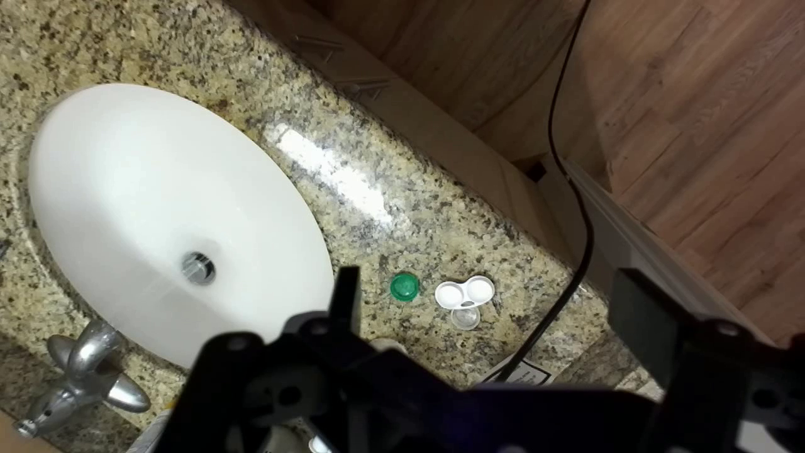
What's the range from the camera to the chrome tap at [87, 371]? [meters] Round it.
That's 0.56 meters.
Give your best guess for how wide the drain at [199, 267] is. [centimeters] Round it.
4 centimeters wide.
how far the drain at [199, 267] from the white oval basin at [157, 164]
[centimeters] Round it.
13 centimeters
